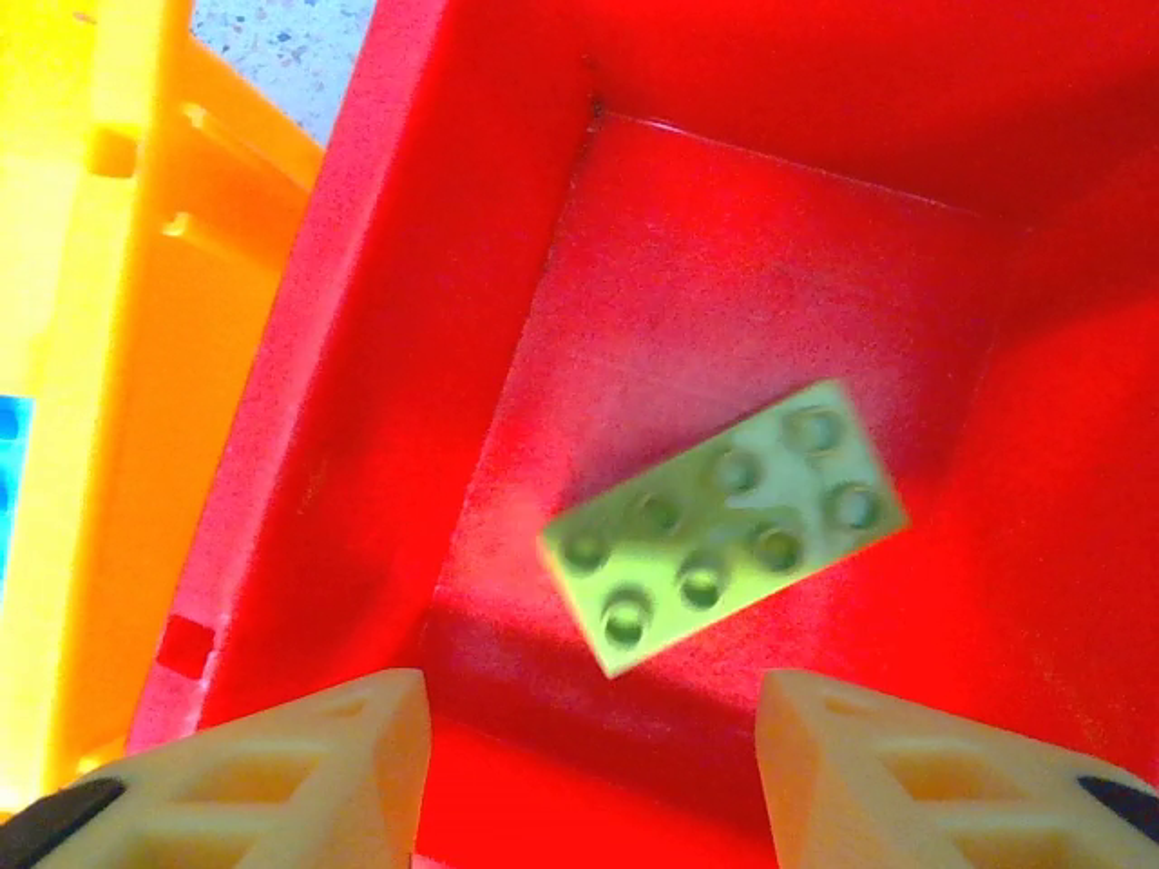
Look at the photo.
### How wide is the green lego where the fingers would close on it? Give it in millimeters. A rough figure will do.
around 31 mm

### How far does the green lego extend at its longest? Give it in millimeters. A rough figure will do.
around 63 mm

### Give me the range from the camera to the red bin. Give it in millimeters. A rough figure will do.
around 125 mm

### What depth would a depth sensor at the camera report for the green lego? Give it in millimeters. A rough figure will do.
around 132 mm

